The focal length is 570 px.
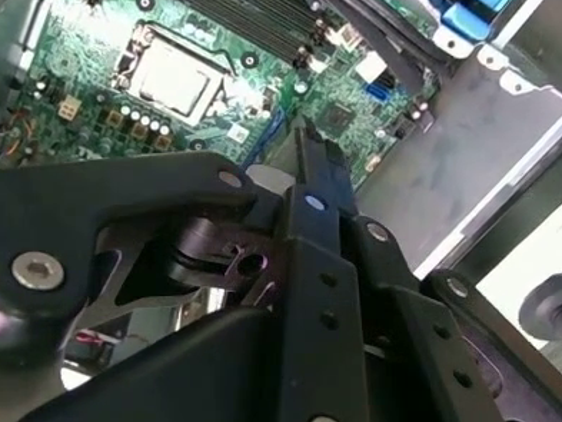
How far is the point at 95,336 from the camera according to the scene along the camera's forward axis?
31.4 centimetres

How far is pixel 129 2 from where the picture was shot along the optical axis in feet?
1.14

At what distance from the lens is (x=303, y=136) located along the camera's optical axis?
0.15m

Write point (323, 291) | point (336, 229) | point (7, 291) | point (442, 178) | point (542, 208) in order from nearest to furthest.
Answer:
point (7, 291)
point (323, 291)
point (336, 229)
point (542, 208)
point (442, 178)

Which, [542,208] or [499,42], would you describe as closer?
[499,42]

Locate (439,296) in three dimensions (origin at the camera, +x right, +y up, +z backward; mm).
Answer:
(33, -18, -120)

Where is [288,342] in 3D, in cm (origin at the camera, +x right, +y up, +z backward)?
(0.1, -1.8, -7.7)

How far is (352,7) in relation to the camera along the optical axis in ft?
0.93

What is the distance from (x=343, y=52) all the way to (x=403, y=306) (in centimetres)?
29.2

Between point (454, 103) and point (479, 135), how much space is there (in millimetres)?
48

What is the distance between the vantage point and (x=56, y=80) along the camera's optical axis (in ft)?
1.23

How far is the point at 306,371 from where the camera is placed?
74mm

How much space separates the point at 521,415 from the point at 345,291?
0.142ft

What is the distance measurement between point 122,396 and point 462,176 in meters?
0.28

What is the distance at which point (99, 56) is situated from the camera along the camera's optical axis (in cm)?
36.6

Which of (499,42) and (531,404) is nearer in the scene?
(531,404)

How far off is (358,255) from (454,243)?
0.16 meters

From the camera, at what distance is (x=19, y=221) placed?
7.7 centimetres

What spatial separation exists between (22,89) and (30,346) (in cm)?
35.9

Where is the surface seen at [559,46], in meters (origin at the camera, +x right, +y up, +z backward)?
(0.145, 0.085, -0.293)

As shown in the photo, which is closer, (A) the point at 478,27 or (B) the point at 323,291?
(B) the point at 323,291

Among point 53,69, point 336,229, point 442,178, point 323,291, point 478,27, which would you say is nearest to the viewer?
point 323,291

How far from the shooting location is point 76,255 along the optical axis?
7.7 cm
